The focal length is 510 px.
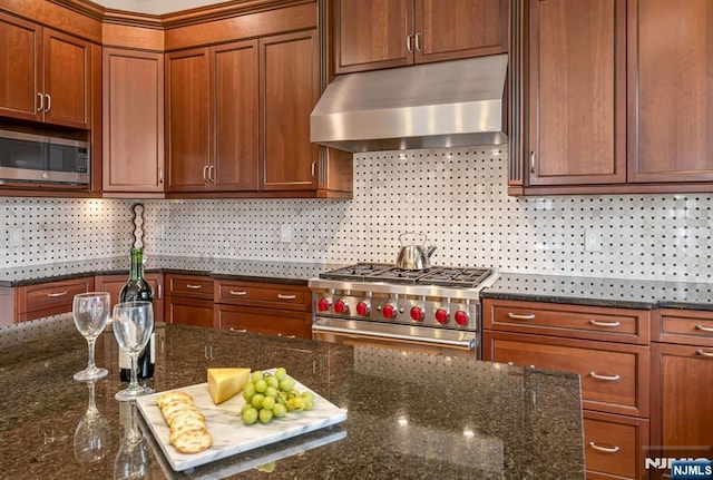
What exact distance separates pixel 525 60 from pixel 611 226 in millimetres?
1007

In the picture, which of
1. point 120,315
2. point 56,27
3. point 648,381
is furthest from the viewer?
point 56,27

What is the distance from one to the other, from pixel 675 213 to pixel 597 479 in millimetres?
1387

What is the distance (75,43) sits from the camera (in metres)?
3.31

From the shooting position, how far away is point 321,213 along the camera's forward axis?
356 cm

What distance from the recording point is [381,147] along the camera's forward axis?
3184 millimetres

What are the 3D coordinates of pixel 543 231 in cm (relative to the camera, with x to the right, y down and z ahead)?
(107, -5, 293)

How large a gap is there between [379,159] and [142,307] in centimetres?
252

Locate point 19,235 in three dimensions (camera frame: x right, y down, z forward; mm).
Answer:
(-2251, -30, 3410)

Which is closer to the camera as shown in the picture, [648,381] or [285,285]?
[648,381]

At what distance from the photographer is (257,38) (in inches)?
130

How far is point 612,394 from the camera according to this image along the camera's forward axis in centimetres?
222

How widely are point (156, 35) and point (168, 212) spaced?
133 cm

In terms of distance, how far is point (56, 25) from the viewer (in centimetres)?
318

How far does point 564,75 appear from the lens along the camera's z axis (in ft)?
8.29

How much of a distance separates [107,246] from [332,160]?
82.1 inches

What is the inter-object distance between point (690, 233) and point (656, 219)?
0.54ft

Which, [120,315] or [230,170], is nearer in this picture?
[120,315]

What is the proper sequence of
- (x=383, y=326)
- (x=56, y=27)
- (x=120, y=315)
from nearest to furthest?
(x=120, y=315)
(x=383, y=326)
(x=56, y=27)

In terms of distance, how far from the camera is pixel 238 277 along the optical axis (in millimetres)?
3059

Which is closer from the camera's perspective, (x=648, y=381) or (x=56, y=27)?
(x=648, y=381)

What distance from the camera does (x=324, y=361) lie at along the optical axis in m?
1.28

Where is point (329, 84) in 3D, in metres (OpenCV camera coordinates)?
(-0.16, -0.94, 3.08)
